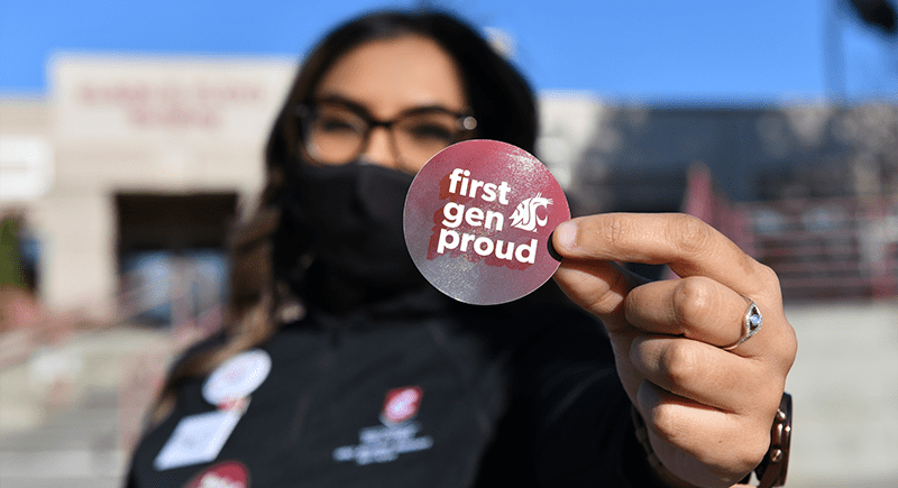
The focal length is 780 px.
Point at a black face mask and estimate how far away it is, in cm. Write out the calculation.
Position in the image: (347, 227)
Endpoints: (284, 192), (424, 282)
Apparent size = sqrt((424 - 284)**2 + (282 - 192)**2) = 166 px
Physical size ~ 12.9 cm
Depth = focal length * physical size / apparent size = 780 * 12.9 / 166 = 60.6 cm
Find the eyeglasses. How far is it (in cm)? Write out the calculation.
Position in the image: (357, 127)
Endpoints: (303, 131), (472, 131)
Apparent size = 472 - 303 = 169 px
Physical size ~ 13.5 cm
Depth = focal length * physical size / apparent size = 780 * 13.5 / 169 = 62.3 cm
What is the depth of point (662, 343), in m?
0.329
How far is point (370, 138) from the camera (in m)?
0.615
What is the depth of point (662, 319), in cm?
32.7
